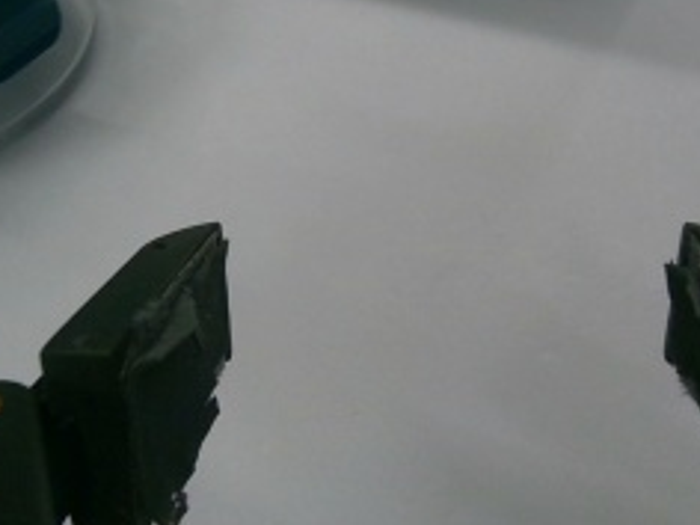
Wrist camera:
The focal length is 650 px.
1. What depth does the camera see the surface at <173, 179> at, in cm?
About 22 cm.
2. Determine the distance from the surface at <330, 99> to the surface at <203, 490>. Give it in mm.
About 133 mm.
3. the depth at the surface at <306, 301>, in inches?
About 7 in.
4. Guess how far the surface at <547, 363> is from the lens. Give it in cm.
About 17 cm.
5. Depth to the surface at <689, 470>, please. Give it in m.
About 0.15 m.
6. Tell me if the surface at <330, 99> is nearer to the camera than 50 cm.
Yep.
